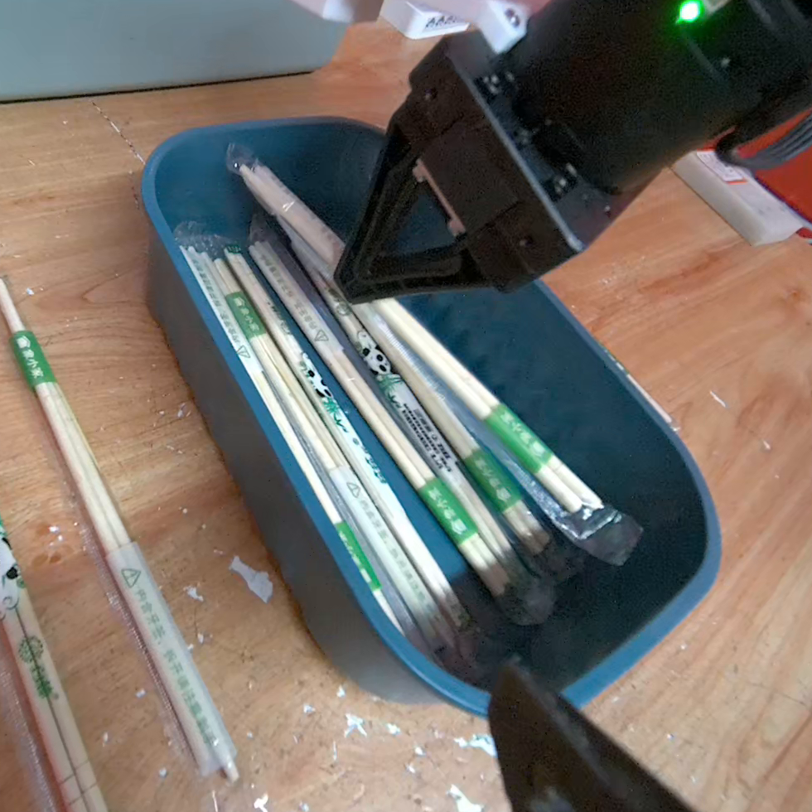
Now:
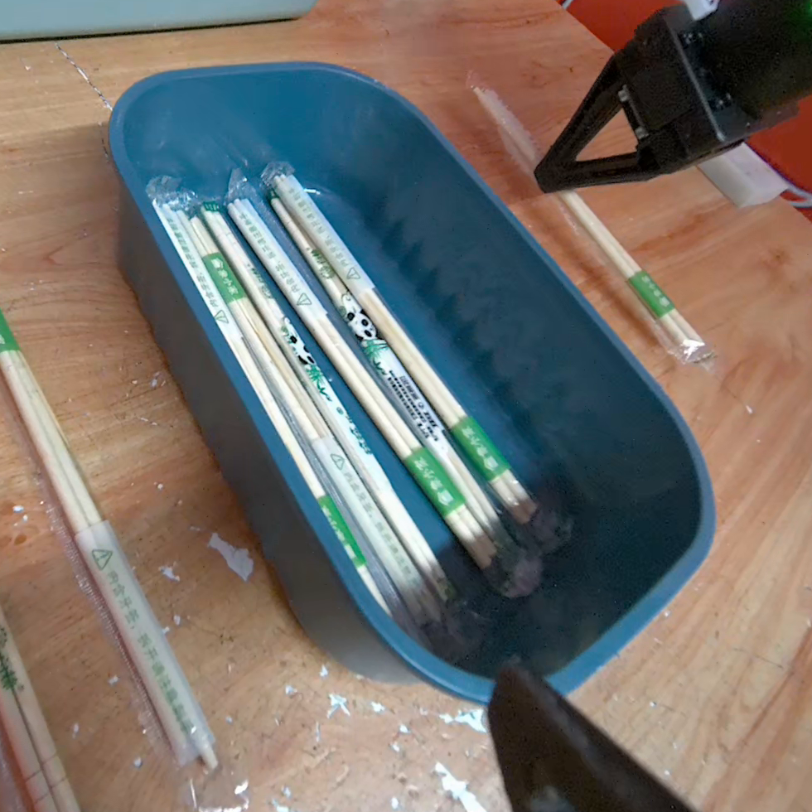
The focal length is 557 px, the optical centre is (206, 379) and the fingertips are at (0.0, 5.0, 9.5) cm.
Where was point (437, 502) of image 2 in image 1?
[451, 531]
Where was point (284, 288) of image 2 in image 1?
[302, 325]
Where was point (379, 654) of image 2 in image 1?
[393, 671]
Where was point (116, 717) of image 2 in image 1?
[143, 728]
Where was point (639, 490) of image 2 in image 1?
[647, 520]
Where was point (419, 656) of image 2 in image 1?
[431, 672]
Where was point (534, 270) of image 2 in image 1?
[539, 305]
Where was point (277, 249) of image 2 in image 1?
[295, 289]
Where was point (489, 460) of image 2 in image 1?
[501, 491]
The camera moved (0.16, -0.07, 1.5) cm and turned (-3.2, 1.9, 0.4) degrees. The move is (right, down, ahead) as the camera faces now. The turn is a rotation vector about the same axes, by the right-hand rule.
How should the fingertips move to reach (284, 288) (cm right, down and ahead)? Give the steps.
Match in image 1: (302, 325)
Lens distortion: small
Corrected for the turn = (302, 325) rotated by (3.2, -1.9, -0.4) degrees = (283, 293)
Shift in y = 293 − 288 = 5 px, too small to triangulate
Depth by eye ≈ 26.8 cm
Right of the camera ≈ 3.7 cm
Down from the camera ≈ -4.1 cm
Offset = (right, down, depth) − fingertips = (3.7, -4.1, 26.8) − (0.0, 5.0, 9.5) = (3.7, -9.1, 17.3) cm
Would closing now pinch that exact spot? no
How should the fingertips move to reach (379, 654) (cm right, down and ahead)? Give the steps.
Match in image 1: (393, 671)
Lens distortion: small
Corrected for the turn = (393, 671) rotated by (3.2, -1.9, -0.4) degrees = (370, 628)
Shift in y = 628 − 654 = -26 px
Pixels from centre = 628 − 379 = 249 px
Depth = (focal length × move down − pixels from centre × move ahead) / shift = (557 × (-0.07) − 249 × 1.5) / (-26) = (-38.99 − 373.5) / (-26) = -412.49 / (-26) = 15.9 cm
Right of the camera ≈ 4.9 cm
Down from the camera ≈ 7.4 cm
Offset = (right, down, depth) − fingertips = (4.9, 7.4, 15.9) − (0.0, 5.0, 9.5) = (4.9, 2.4, 6.4) cm
Would closing now pinch that exact spot? no
